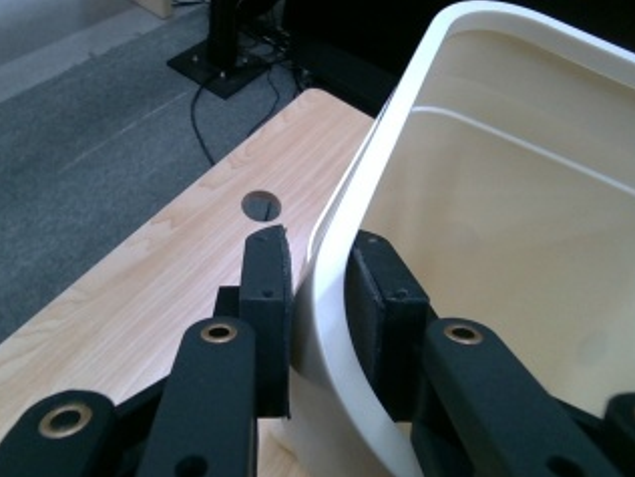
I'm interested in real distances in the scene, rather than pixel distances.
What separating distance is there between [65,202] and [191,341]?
136.6 centimetres

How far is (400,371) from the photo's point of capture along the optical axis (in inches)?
3.24

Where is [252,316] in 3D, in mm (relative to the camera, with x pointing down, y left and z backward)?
(14, 12, -78)

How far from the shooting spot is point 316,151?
2.004 ft

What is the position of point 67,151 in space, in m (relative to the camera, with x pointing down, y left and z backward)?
(-0.277, 0.801, -1.322)

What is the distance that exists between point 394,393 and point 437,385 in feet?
0.05

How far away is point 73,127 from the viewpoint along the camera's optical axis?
1.38 meters

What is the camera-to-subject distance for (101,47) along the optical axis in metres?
1.64

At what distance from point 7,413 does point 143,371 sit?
0.12 meters

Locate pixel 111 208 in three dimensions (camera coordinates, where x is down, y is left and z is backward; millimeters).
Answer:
(-90, 613, -1243)

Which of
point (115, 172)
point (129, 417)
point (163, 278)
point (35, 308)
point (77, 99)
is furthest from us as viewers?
point (77, 99)

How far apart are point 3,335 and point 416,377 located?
1.21 metres

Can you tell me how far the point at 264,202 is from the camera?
542 millimetres

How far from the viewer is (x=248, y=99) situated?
5.361 ft

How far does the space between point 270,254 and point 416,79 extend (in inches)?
3.47

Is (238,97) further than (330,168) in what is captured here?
Yes

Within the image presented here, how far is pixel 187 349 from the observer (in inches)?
2.62

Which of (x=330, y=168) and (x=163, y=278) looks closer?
(x=163, y=278)

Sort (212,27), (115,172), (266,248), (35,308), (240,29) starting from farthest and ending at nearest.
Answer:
(240,29) → (212,27) → (115,172) → (35,308) → (266,248)

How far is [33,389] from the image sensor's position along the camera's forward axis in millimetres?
365

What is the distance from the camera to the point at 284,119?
634 millimetres

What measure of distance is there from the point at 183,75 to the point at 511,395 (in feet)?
5.87

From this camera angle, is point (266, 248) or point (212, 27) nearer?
point (266, 248)
